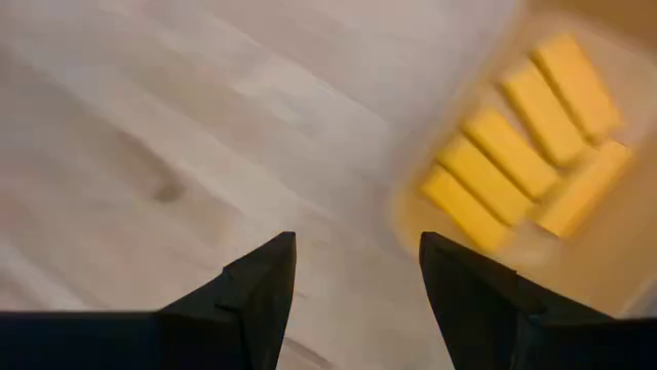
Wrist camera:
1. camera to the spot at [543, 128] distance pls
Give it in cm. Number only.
23.4
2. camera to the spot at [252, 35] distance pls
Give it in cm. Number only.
28.6
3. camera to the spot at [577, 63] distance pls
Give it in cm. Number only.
22.8
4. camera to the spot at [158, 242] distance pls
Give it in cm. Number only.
33.4
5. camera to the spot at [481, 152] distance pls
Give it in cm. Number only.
25.4
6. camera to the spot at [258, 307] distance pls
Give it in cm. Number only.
6.6
